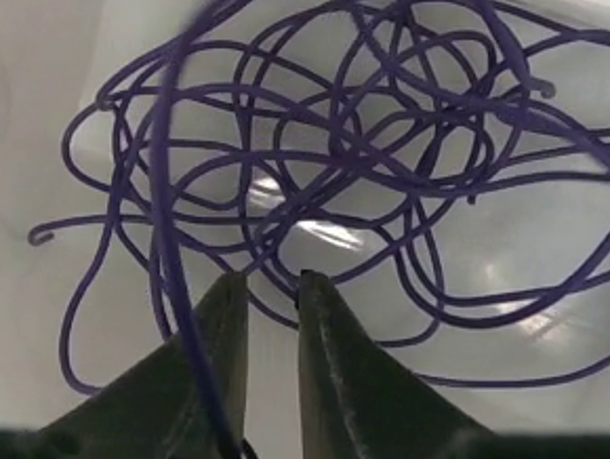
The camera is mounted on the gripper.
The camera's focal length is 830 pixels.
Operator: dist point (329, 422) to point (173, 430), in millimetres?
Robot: Approximately 16 mm
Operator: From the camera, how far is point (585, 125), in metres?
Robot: Approximately 0.185 m
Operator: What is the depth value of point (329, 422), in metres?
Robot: Approximately 0.084 m
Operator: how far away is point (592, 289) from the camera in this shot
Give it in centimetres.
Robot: Approximately 20.0 cm
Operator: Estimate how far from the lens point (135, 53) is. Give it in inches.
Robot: Approximately 7.7 in
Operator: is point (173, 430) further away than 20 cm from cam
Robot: No
